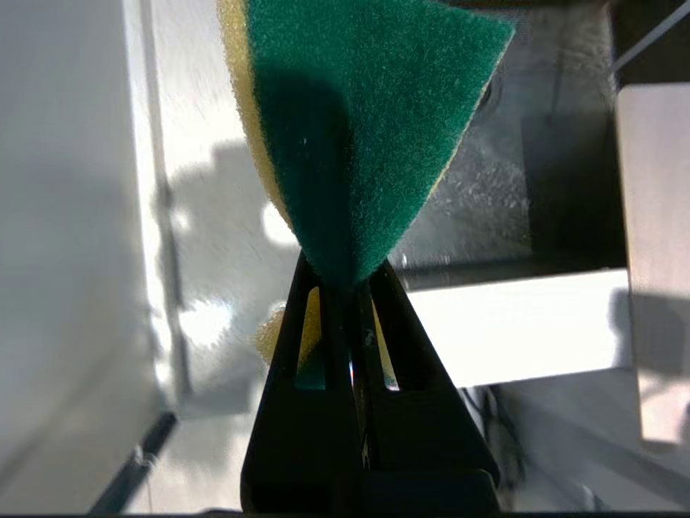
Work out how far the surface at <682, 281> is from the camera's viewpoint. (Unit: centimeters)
Approx. 50.4 cm.
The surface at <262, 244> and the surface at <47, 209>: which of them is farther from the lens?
The surface at <262, 244>.
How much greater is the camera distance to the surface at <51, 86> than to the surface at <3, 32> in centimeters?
Approx. 4.5 cm.
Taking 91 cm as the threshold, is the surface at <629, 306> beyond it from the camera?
No.
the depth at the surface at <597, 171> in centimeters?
Approx. 74.1 cm.
